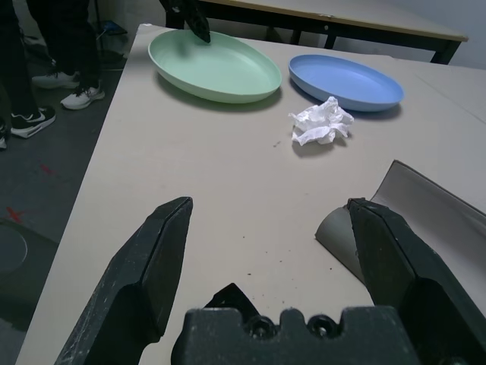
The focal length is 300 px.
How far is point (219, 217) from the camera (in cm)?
23.4
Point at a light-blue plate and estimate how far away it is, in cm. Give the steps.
Pixel: (361, 89)
Edges: (288, 66), (400, 101)
Span in the image = sqrt((400 - 288)**2 + (101 - 66)**2) = 117 px
Real span ~ 18.1 cm
Distance = focal length * real span / span in the image = 300 * 18.1 / 117 = 46.4 cm
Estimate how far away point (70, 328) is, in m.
0.153
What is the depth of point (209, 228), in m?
0.223
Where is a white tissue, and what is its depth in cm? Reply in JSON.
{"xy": [324, 122], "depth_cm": 33.6}
